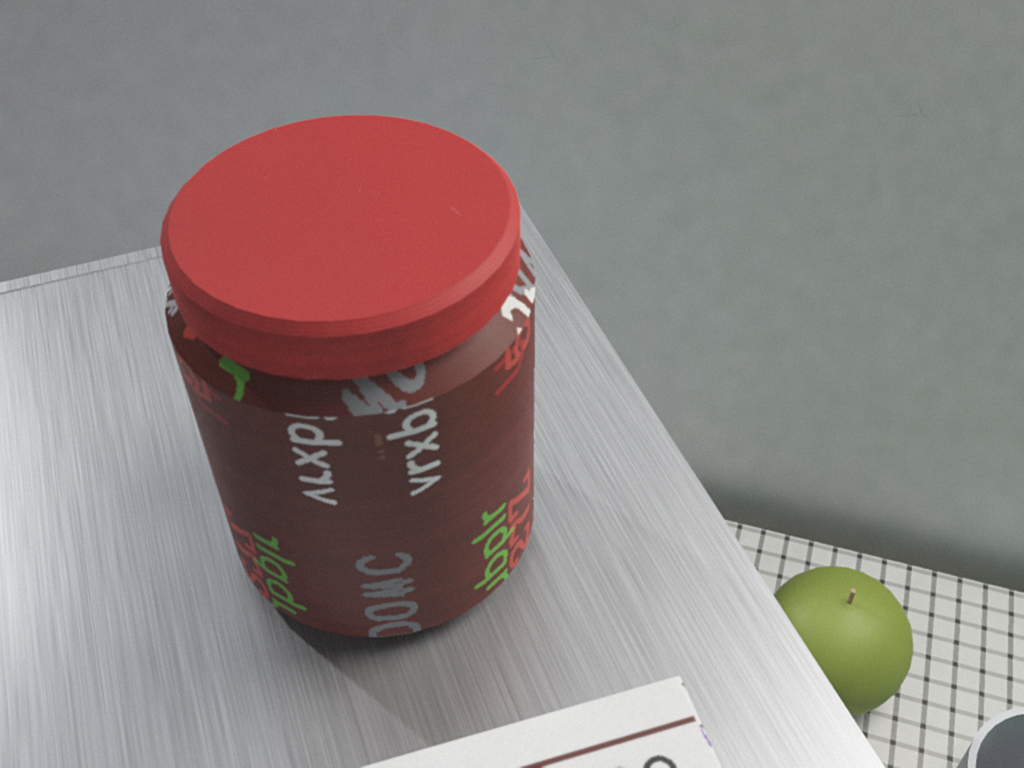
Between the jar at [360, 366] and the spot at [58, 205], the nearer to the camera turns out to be the jar at [360, 366].
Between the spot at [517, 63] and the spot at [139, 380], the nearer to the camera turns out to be the spot at [139, 380].
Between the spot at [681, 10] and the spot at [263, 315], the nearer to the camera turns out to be the spot at [263, 315].
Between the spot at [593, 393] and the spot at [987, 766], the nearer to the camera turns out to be the spot at [593, 393].
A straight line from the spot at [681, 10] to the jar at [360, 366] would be 335 mm long.
